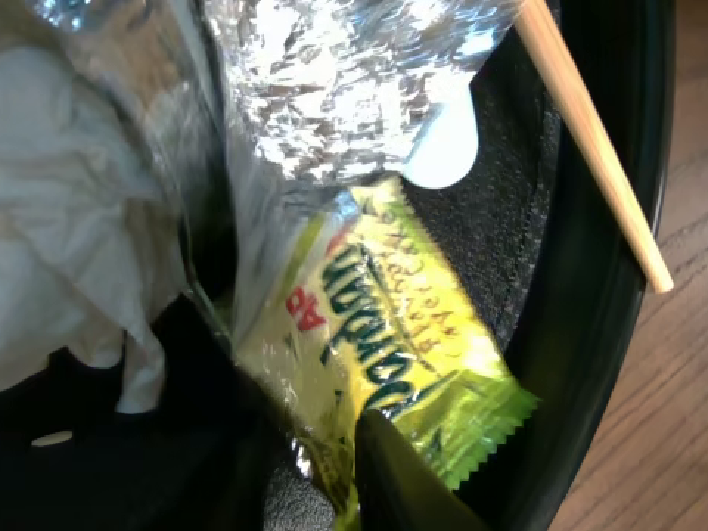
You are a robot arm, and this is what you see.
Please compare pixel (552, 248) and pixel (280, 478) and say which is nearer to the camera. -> Comparing how far pixel (552, 248) and pixel (280, 478) are from the camera, the nearer is pixel (280, 478).
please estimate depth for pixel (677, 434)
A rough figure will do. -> The estimated depth of pixel (677, 434) from the camera is 15cm.
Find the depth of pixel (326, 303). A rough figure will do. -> The distance between the camera and pixel (326, 303) comes out to 8cm.
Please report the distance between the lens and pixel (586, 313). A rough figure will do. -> From the look of it, pixel (586, 313) is 12cm from the camera.
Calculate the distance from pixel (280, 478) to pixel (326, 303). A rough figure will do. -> From pixel (280, 478) to pixel (326, 303) it is 5cm.
